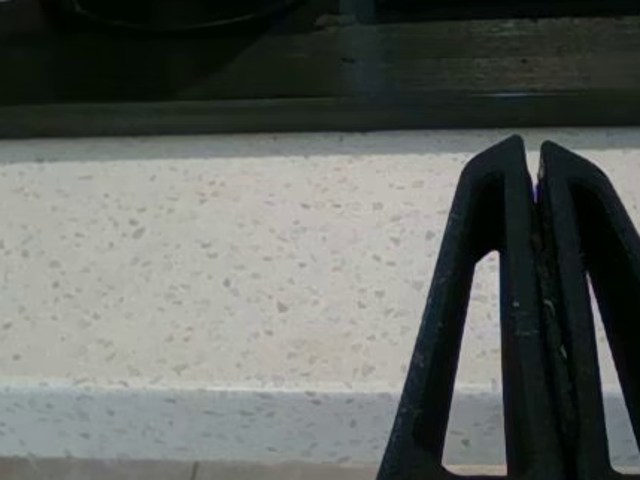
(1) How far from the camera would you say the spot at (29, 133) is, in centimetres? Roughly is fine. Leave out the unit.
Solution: 38
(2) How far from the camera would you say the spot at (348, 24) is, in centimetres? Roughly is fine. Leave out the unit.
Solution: 42
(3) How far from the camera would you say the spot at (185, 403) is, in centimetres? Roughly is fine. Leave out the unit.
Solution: 29
